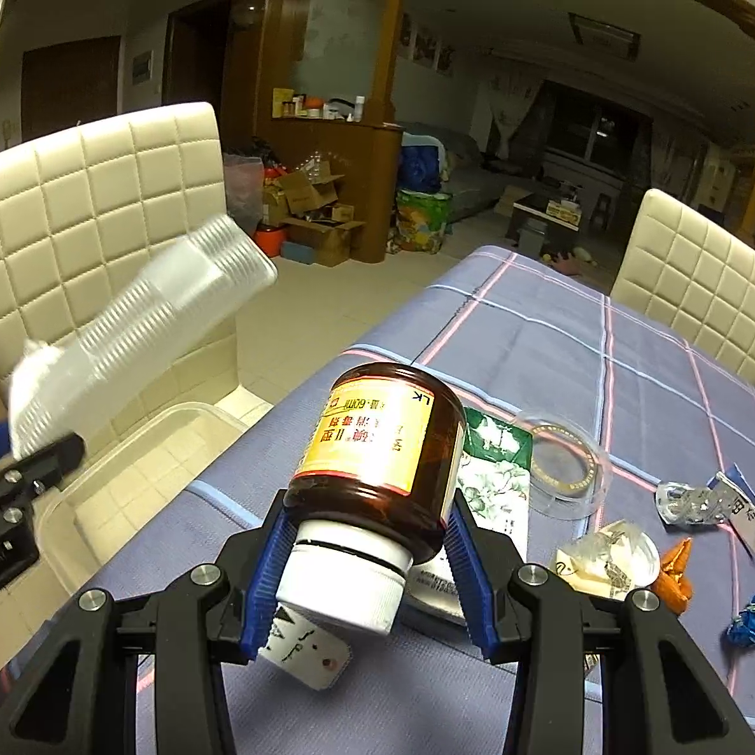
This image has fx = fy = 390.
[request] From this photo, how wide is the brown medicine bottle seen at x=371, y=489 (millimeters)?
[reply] About 39 mm.
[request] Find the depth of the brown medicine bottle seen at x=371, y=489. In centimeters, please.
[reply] About 8.6 cm.
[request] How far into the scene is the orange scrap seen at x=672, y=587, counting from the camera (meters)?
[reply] About 0.162 m.
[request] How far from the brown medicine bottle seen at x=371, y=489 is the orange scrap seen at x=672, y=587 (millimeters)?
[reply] About 214 mm.
